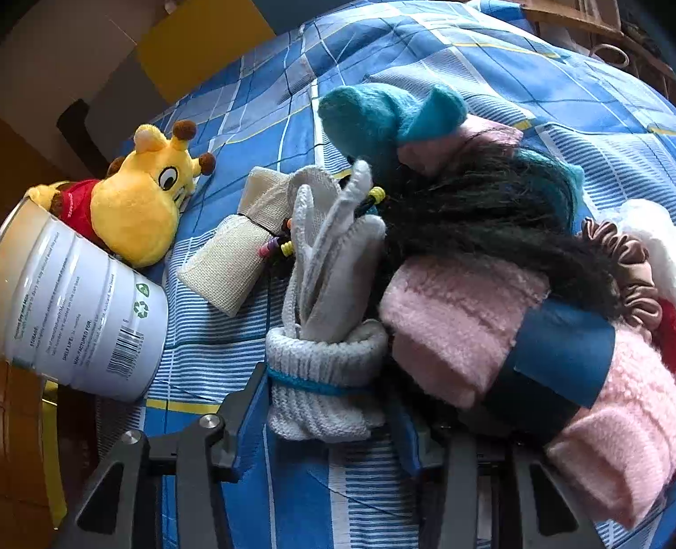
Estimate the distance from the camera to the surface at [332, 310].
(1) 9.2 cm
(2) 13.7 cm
(1)
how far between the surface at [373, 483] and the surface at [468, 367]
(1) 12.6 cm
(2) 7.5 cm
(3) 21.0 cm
(2)
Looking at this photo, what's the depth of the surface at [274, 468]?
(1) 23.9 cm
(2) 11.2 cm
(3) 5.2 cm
(2)
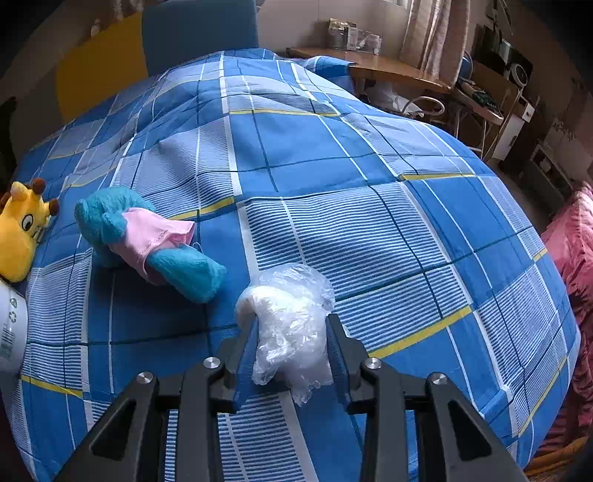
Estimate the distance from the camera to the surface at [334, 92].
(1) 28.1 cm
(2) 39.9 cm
(2)
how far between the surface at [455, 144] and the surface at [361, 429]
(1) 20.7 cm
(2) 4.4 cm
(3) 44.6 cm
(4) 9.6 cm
(3)
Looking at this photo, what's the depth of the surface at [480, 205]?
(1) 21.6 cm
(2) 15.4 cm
(1)
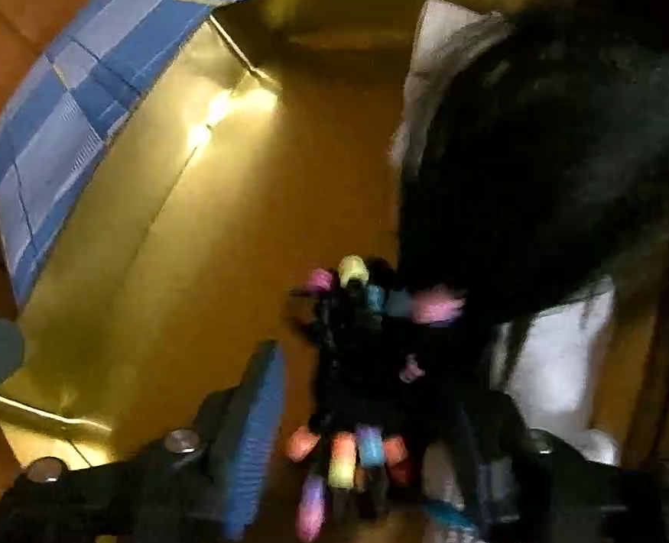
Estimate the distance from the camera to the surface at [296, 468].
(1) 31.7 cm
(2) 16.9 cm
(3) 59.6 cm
(2)
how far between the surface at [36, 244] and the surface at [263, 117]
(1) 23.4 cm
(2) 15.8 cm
(1)
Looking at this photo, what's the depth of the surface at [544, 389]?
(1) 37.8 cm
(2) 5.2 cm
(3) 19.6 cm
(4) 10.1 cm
(4)
